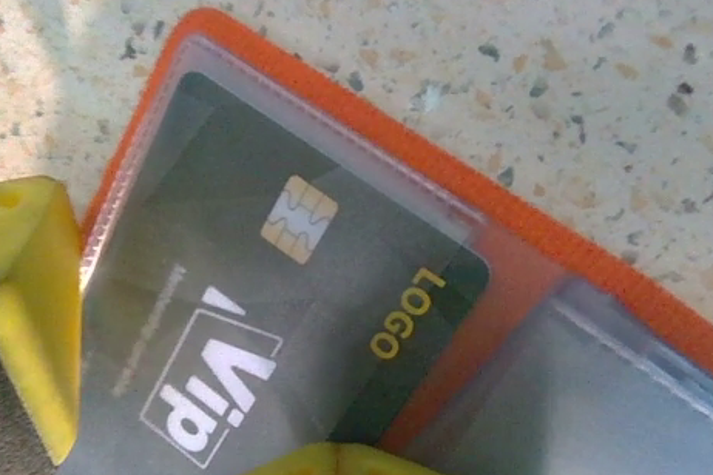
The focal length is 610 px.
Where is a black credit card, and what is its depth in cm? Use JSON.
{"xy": [272, 306], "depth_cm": 10.0}
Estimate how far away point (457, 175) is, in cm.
8.6
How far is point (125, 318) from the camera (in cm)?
11.2
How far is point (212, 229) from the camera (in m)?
0.10
